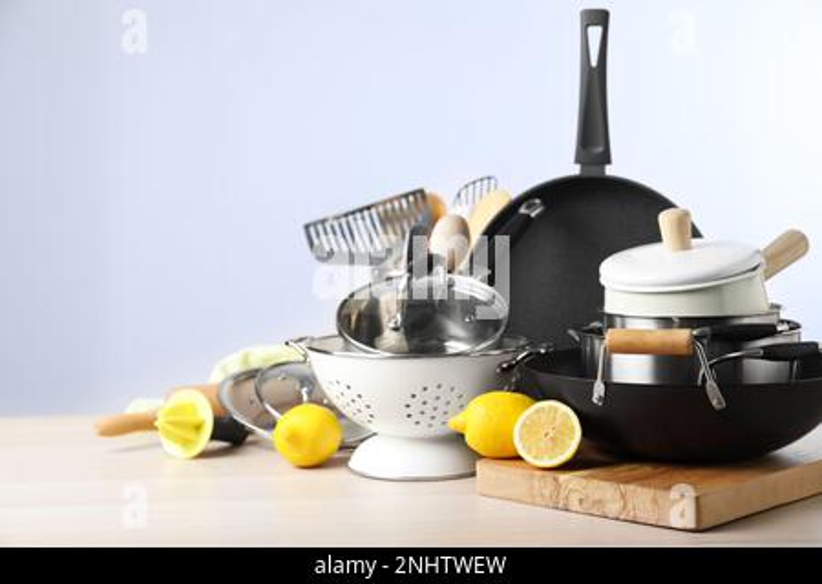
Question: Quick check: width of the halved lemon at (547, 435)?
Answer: 0.06 m.

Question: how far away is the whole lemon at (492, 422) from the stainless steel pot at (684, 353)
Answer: 0.20 m.

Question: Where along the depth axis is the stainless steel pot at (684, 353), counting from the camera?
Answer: 1.58 m.

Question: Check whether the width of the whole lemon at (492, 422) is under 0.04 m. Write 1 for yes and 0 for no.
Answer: 0

